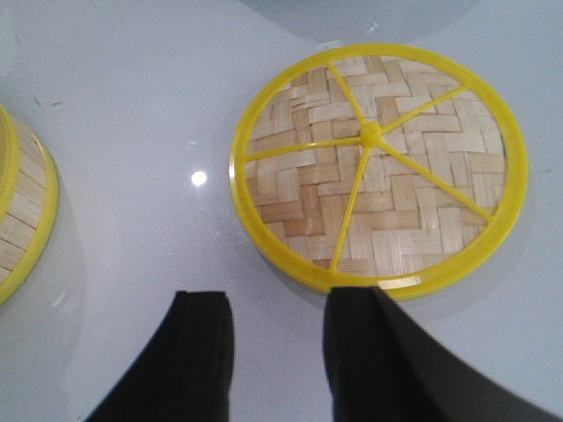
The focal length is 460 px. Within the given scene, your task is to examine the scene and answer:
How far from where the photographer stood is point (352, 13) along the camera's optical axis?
444mm

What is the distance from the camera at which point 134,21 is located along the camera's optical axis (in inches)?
18.68

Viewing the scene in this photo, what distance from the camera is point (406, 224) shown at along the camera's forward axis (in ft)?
1.051

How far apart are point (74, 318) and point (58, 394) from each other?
5.2cm

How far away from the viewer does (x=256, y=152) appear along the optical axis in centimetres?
36.6

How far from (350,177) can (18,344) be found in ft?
0.907

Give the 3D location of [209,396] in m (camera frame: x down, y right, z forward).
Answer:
(0.028, -0.011, 0.071)

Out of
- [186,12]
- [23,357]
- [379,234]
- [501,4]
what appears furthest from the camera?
[186,12]

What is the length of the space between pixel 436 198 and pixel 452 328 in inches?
3.44

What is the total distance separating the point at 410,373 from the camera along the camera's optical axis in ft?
0.245

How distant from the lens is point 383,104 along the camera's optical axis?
354 mm

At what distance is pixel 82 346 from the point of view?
0.343 metres

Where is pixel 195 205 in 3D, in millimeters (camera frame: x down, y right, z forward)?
(-5, -71, 380)

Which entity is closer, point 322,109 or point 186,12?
point 322,109

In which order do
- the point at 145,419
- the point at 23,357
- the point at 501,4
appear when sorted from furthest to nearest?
the point at 501,4 → the point at 23,357 → the point at 145,419

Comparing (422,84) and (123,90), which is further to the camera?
(123,90)

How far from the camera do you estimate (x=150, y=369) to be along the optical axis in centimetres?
7.7

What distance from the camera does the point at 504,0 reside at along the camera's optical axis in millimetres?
428

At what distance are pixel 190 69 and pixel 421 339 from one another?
1.329 feet

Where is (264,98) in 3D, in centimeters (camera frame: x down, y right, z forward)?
(-9.5, -1.4, 38.9)

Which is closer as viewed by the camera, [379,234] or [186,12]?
[379,234]

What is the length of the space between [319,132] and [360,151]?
3.6 cm

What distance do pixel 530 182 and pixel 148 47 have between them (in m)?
0.362
